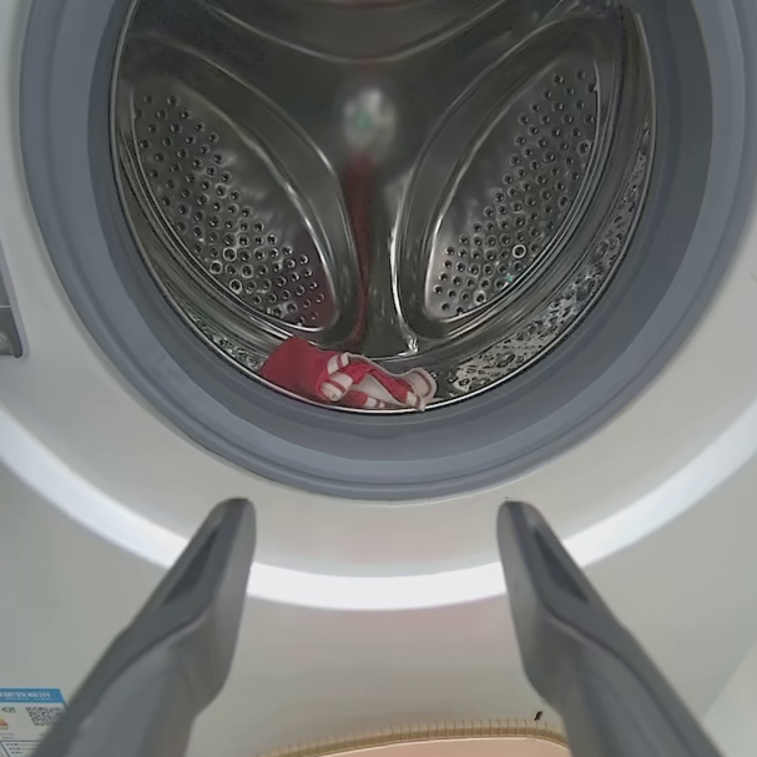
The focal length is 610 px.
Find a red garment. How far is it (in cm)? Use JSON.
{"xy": [334, 377], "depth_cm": 39.5}
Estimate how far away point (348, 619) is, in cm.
38.2
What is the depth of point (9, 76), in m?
0.230
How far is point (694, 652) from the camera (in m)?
0.431
